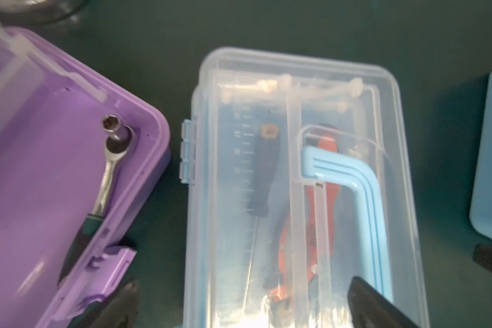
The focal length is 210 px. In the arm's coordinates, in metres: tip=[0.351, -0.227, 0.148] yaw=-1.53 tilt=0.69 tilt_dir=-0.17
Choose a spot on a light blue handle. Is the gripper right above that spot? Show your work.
Light blue handle: at (327, 166)
Where the gripper would land: (223, 249)
Error right in the picture ~ 0.060 m
Error up in the picture ~ 0.063 m
Picture right, in the arm's axes = (cos(yaw), sin(yaw)) = (cos(-1.53), sin(-1.53)) = (0.041, -0.999)
Picture up, in the arm's axes = (-sin(yaw), cos(yaw)) = (0.999, 0.041)
Move = error right * picture right + error up * picture up = 0.060 * (0.041, -0.999) + 0.063 * (0.999, 0.041) = (0.065, -0.057) m
New position = tip + move = (0.351, -0.227) + (0.065, -0.057) = (0.416, -0.284) m
Length of the move = sqrt(0.065**2 + (-0.057)**2) = 0.086 m
Lined up (within 0.02 m)? 0.086 >= 0.02, so no
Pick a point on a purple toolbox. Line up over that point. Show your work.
Purple toolbox: at (26, 195)
Where the gripper would land: (223, 249)
Error right in the picture ~ -0.195 m
Error up in the picture ~ 0.052 m
Picture right, in the arm's axes = (cos(yaw), sin(yaw)) = (cos(-1.53), sin(-1.53)) = (0.041, -0.999)
Picture up, in the arm's axes = (-sin(yaw), cos(yaw)) = (0.999, 0.041)
Move = error right * picture right + error up * picture up = -0.195 * (0.041, -0.999) + 0.052 * (0.999, 0.041) = (0.044, 0.197) m
New position = tip + move = (0.351, -0.227) + (0.044, 0.197) = (0.395, -0.030) m
Length of the move = sqrt(0.044**2 + 0.197**2) = 0.202 m
Lined up before moving (within 0.02 m)? 0.202 >= 0.02, so no
